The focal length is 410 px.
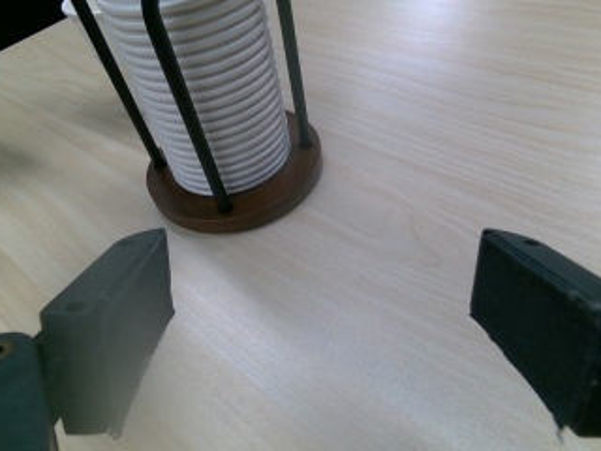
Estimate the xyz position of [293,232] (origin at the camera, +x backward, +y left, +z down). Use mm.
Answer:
(-216, 4, 3)

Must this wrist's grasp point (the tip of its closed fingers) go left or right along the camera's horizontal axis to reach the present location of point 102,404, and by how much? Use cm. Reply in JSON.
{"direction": "left", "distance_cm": 3.8}

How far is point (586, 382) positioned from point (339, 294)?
4.90 inches

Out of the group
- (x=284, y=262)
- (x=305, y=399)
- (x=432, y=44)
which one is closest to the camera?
(x=305, y=399)

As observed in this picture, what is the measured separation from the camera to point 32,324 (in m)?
0.198

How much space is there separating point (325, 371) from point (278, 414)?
25mm

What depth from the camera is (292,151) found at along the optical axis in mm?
239

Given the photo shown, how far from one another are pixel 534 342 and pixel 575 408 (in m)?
0.012

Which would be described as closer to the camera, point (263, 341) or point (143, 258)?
point (143, 258)

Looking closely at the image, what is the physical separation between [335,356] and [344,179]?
0.106 meters

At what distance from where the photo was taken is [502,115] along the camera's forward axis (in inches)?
10.08

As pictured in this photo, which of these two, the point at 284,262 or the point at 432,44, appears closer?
the point at 284,262

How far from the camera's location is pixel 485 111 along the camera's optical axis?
0.261m

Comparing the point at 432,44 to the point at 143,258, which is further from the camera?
the point at 432,44

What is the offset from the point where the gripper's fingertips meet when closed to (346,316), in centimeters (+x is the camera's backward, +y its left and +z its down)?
(-6.8, -1.6, 3.4)

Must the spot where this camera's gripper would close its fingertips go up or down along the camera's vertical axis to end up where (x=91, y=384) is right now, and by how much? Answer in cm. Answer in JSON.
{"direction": "down", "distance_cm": 2.0}

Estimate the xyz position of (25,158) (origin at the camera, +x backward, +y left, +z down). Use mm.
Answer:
(-295, 205, -50)

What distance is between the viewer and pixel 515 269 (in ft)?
0.270

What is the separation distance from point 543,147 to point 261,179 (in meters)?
0.160

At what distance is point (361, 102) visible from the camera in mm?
284

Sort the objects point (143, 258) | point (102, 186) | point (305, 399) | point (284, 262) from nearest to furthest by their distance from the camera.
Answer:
point (143, 258) → point (305, 399) → point (284, 262) → point (102, 186)

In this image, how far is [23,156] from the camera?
0.297m

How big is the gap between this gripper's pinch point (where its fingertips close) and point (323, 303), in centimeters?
8.0

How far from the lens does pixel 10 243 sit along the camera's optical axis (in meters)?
0.238

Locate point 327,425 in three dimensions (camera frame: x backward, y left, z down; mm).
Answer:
(-153, -10, 75)

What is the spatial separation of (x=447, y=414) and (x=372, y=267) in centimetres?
6.9

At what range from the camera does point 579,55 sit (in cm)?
28.8
